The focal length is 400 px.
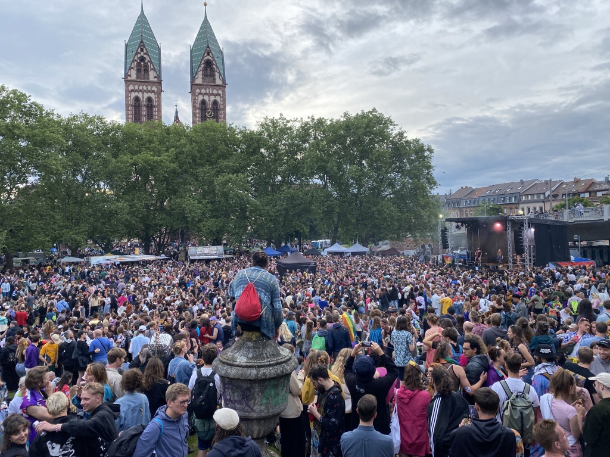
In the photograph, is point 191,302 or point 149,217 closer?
point 191,302

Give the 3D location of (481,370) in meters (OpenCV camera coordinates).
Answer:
(1.95, 1.56, 4.46)

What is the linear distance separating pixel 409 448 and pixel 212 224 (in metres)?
34.8

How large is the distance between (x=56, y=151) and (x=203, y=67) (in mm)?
40978

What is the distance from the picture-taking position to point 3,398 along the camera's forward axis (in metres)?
5.34

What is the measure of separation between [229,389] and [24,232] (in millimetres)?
32975

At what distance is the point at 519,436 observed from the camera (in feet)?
12.0

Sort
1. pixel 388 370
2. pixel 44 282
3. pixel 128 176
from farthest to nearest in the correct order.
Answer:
1. pixel 128 176
2. pixel 44 282
3. pixel 388 370

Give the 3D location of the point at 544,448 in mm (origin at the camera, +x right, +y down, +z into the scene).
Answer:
(1772, 1625, 2988)

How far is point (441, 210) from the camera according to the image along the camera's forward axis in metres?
46.1

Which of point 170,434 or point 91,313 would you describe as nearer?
point 170,434

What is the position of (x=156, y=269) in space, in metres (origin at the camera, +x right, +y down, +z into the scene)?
(-9.75, 2.66, 26.53)

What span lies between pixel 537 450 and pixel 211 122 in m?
44.3

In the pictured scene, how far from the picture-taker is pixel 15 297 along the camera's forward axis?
18.9 metres

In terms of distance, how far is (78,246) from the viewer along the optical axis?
3431 centimetres

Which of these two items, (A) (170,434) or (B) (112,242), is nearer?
(A) (170,434)

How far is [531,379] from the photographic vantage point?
5.03 meters

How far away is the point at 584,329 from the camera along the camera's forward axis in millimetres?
6254

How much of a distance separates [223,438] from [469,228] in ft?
98.8

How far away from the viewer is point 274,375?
3.45m

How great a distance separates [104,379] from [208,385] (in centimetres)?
110

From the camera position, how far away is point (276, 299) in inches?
149

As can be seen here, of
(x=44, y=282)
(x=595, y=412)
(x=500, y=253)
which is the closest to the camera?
(x=595, y=412)
